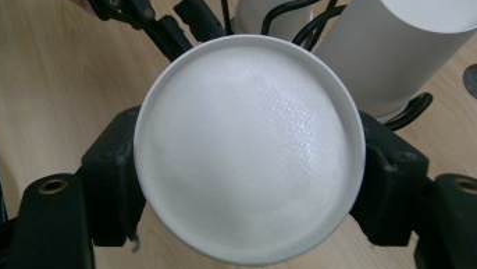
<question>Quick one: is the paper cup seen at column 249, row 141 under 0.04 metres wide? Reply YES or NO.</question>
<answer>NO</answer>
